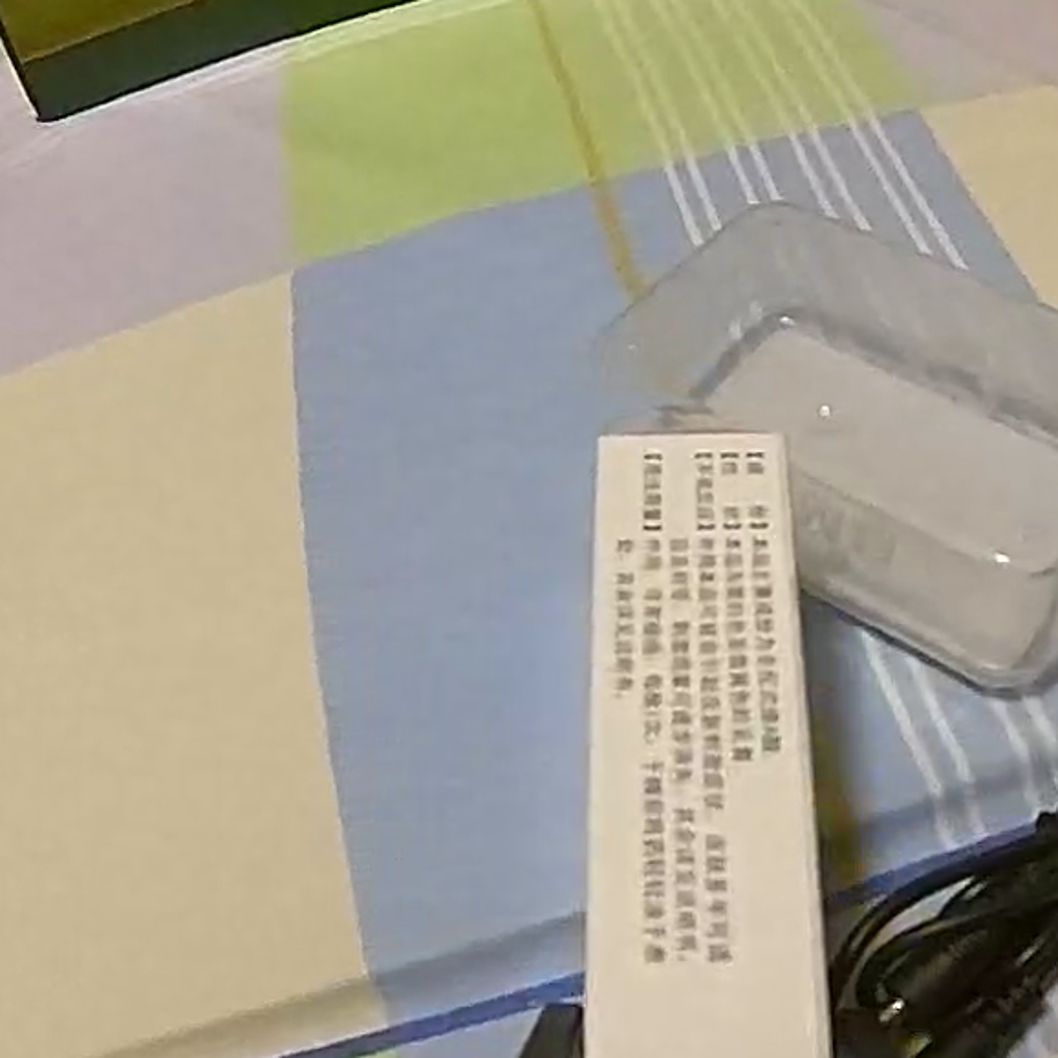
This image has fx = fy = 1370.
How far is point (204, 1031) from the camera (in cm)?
18.7
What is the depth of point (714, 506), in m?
0.173
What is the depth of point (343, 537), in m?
0.234
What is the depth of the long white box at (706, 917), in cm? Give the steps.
Actual span ~ 2.5 cm
Edge pixels: (586, 917), (824, 917)
Span in pixels = 824 - 586 = 238 px
Depth = focal length * actual span / span in pixels = 1370 * 2.5 / 238 = 14.4 cm
